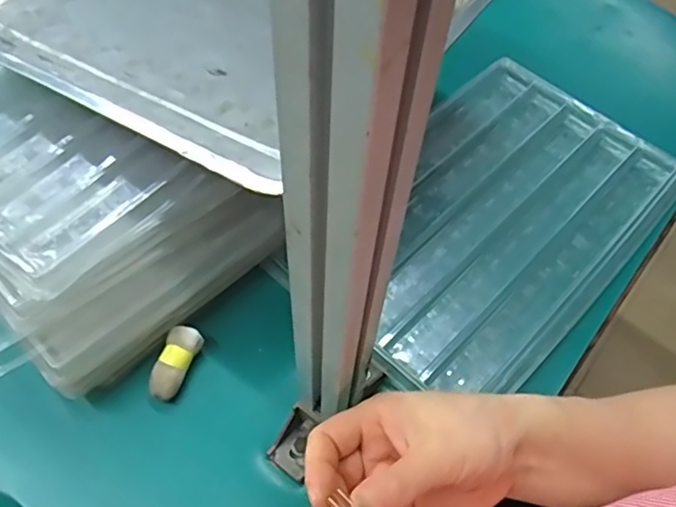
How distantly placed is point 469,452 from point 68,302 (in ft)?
0.824

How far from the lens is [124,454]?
1.263 ft

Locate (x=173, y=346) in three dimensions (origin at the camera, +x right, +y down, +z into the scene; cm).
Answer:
(-11.3, 6.4, 39.6)

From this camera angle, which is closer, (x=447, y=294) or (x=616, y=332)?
(x=447, y=294)

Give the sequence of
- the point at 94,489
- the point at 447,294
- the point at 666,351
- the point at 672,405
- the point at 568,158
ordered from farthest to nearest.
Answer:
the point at 666,351
the point at 568,158
the point at 447,294
the point at 94,489
the point at 672,405

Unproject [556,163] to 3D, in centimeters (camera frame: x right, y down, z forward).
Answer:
(19.8, -8.2, 51.5)

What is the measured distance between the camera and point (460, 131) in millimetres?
523

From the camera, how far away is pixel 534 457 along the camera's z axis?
0.957ft

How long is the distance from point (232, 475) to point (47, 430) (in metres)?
0.129

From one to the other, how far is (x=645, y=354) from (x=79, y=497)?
48.82 inches

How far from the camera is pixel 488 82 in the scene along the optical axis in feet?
1.837

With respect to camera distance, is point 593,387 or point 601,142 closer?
point 601,142

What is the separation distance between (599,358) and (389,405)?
3.816ft

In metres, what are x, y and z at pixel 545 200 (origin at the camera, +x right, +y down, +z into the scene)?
(0.176, -0.045, 0.482)

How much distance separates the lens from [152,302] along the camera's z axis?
385 millimetres

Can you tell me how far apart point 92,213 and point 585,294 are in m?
0.353

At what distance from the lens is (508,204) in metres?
0.478

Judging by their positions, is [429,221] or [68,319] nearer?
[68,319]

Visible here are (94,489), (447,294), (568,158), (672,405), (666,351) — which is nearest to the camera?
(672,405)

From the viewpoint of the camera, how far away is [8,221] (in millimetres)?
362

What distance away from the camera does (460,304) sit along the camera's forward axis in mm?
436

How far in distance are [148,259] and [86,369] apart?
0.079 metres

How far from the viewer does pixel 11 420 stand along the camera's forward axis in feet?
1.286
